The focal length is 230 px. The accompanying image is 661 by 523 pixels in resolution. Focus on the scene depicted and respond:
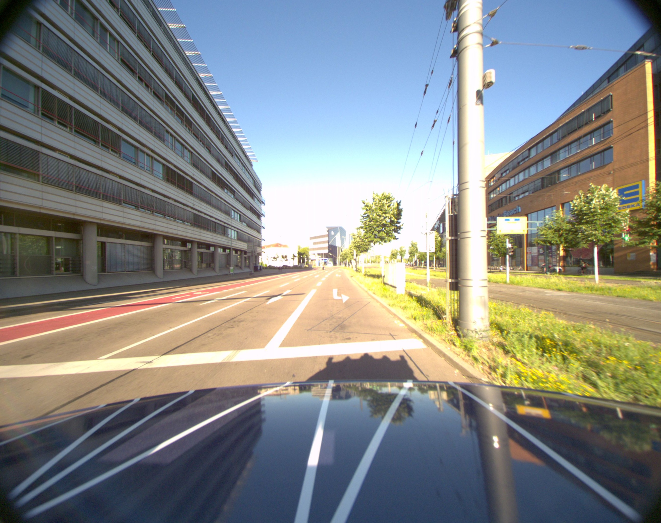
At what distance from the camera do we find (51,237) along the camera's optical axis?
1281cm

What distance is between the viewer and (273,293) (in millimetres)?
13871

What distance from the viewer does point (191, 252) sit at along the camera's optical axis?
2622cm

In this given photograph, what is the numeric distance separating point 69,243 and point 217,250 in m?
18.1

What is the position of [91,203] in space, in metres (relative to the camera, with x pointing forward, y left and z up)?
(13.89, 14.38, 3.60)

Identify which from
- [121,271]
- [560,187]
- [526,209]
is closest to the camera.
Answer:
[121,271]

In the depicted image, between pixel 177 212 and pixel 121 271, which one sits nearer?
pixel 121 271

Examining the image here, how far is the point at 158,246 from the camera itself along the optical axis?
20293 millimetres

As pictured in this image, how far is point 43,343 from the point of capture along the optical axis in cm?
544

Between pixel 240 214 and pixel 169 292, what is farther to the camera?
pixel 240 214

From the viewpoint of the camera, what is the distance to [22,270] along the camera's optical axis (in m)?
11.8

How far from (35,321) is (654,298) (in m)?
25.2

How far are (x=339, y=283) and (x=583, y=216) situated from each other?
16795 mm

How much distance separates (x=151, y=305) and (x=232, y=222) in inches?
1070

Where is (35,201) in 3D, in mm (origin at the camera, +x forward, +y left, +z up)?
(11285, 14386, 3019)

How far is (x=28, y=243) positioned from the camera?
40.2ft

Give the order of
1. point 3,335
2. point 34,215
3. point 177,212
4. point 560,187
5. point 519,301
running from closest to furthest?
point 3,335, point 519,301, point 34,215, point 177,212, point 560,187

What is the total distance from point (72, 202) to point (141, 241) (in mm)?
6767

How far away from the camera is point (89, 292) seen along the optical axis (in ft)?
46.3

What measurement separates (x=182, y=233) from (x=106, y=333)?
19.5 metres

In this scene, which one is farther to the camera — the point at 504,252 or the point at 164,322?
the point at 504,252

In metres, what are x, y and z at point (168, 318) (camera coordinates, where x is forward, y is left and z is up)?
(7.84, 5.52, -1.83)

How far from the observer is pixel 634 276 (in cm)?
2489
